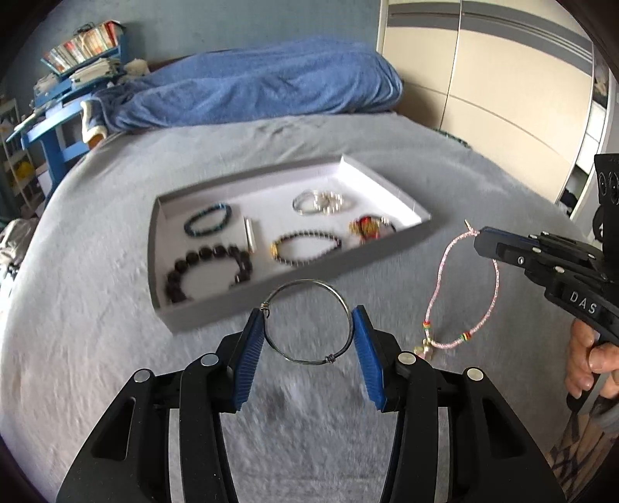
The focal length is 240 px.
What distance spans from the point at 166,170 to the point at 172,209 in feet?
0.64

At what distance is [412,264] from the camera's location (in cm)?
24.4

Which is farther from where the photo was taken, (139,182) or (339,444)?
(139,182)

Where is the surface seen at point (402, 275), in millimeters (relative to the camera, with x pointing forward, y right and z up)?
(232, 96, -20)

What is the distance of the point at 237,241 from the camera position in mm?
256

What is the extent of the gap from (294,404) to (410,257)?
7.62 inches

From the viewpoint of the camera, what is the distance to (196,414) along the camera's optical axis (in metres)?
0.05

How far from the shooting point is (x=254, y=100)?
2.476 feet

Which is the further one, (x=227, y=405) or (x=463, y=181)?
(x=463, y=181)

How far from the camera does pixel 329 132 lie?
598 mm

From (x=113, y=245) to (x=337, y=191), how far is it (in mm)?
330

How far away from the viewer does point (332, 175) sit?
0.37 m

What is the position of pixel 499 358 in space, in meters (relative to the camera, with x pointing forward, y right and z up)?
(0.157, 0.180, -0.097)

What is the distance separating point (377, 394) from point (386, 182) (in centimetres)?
29.1

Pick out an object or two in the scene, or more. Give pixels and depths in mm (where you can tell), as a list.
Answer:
- shallow grey tray (193, 323): 170 mm
- pink cord bracelet (462, 294)
- thin wire bangle (308, 323)
- grey bedspread (97, 348)

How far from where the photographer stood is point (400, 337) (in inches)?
7.13

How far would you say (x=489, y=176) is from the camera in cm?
48.2

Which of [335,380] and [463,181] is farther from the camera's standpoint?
[463,181]
